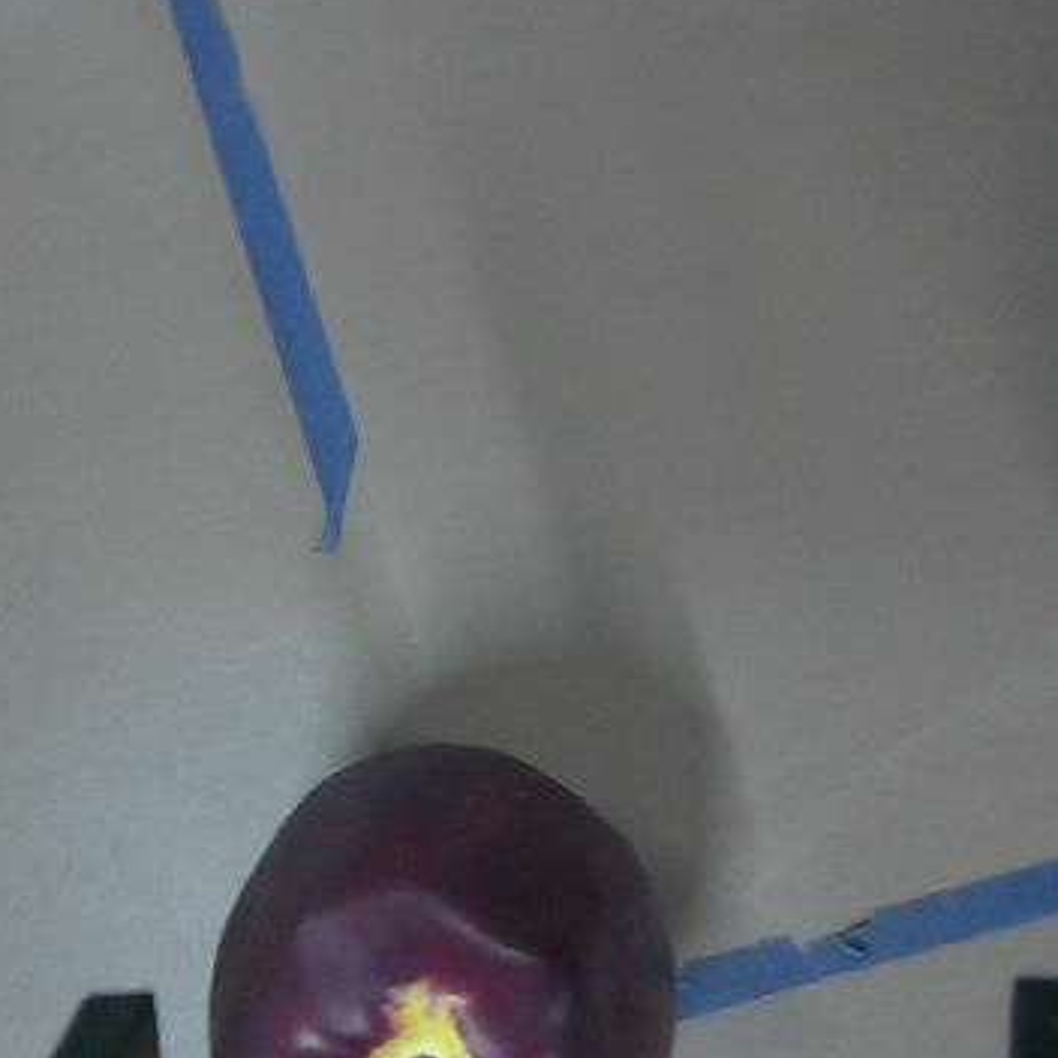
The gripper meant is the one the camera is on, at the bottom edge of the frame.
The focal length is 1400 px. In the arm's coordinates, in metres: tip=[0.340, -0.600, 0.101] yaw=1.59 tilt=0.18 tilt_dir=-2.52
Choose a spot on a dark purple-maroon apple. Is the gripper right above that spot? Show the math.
Dark purple-maroon apple: at (443, 978)
Spot straight below the gripper: (588, 900)
Offset right in the picture ≈ -0.021 m
Offset up in the picture ≈ -0.009 m
Picture right, in the arm's axes = (cos(yaw), sin(yaw)) = (cos(1.59), sin(1.59)) = (-0.019, 1.000)
Picture up, in the arm's axes = (-sin(yaw), cos(yaw)) = (-1.000, -0.019)
Move = offset right × picture right + offset up × picture up = -0.021 × (-0.019, 1.000) + (-0.009) × (-1.000, -0.019) = (0.009, -0.021) m
Goal = tip + move = (0.340, -0.600) + (0.009, -0.021) = (0.349, -0.621) m
Distance to move = √(0.009² + (-0.021)²) = 0.023 m
Lined up (within 0.02 m)? 0.023 ≥ 0.02, so no
